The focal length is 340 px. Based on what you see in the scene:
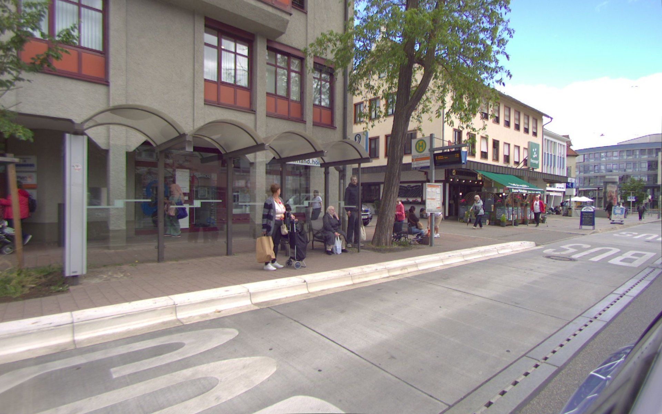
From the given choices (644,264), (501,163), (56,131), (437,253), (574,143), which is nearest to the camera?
(437,253)

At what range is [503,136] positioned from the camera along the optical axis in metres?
28.4

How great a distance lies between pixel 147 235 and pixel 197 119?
158 inches

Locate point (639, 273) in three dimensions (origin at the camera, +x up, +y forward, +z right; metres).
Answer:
(-1.52, 7.68, 7.02)

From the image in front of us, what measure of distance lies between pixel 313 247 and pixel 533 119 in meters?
31.6

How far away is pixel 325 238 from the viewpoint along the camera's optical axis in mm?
8767

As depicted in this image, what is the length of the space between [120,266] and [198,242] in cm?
333

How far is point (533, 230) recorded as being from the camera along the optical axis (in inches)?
666

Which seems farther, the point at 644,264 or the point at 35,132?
the point at 644,264

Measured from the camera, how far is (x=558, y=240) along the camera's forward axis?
13.0 m

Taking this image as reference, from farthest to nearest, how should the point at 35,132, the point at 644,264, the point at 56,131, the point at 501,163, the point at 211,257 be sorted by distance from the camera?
the point at 501,163 → the point at 56,131 → the point at 644,264 → the point at 211,257 → the point at 35,132

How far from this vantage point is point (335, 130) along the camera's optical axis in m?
13.2

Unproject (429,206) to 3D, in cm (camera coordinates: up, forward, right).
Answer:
(-11, 1057, 317)

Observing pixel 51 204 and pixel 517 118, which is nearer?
pixel 51 204

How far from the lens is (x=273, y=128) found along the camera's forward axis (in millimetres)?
11426

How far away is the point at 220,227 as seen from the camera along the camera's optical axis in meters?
12.8

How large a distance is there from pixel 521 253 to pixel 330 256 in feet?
18.7

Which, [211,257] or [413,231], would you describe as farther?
[413,231]

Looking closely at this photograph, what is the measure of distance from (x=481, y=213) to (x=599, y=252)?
707cm

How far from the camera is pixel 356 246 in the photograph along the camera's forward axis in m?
9.60

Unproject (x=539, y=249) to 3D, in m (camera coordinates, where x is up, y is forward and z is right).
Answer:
(-1.39, 10.71, 6.67)

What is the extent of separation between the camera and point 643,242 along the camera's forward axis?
44.0 ft

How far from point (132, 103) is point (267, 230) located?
2947 mm
